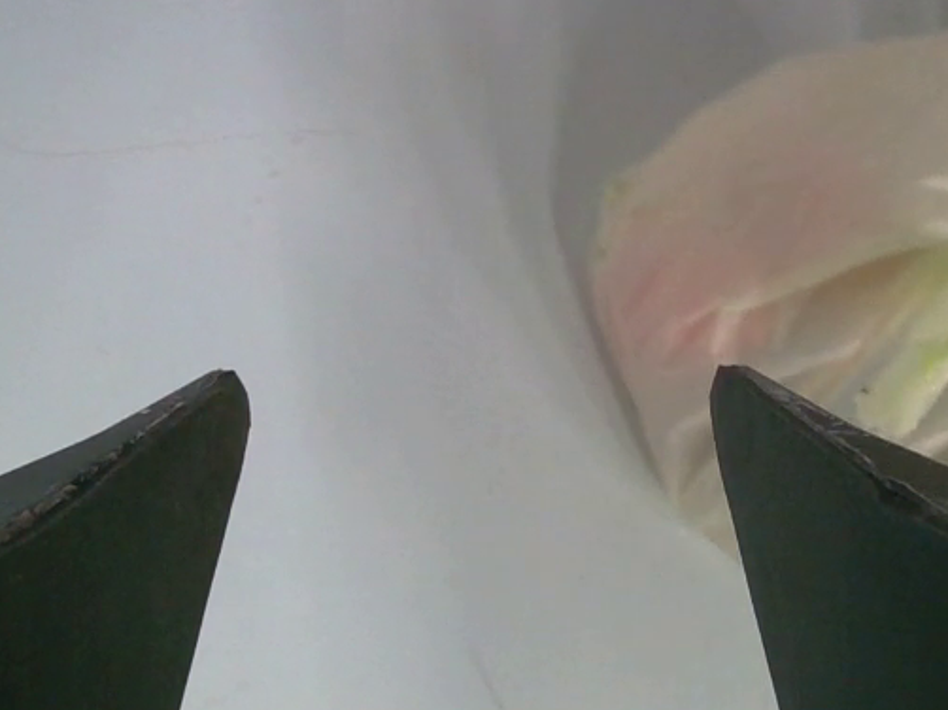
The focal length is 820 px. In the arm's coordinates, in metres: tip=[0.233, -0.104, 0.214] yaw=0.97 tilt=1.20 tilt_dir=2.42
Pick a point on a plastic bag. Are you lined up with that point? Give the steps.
Plastic bag: at (916, 233)
Spot straight below the gripper: (326, 480)
Error right in the image ≈ 0.184 m
Error up in the image ≈ 0.079 m
Image right, in the arm's axes = (cos(yaw), sin(yaw)) = (cos(0.97), sin(0.97)) = (0.565, 0.825)
Image up, in the arm's axes = (-sin(yaw), cos(yaw)) = (-0.825, 0.565)
Move = error right · image right + error up · image up = 0.184 · (0.565, 0.825) + 0.079 · (-0.825, 0.565) = (0.039, 0.196) m
Goal = tip + move = (0.233, -0.104) + (0.039, 0.196) = (0.272, 0.092) m
Distance to move = √(0.039² + 0.196²) = 0.200 m
Lined up (within 0.02 m)? 0.200 ≥ 0.02, so no
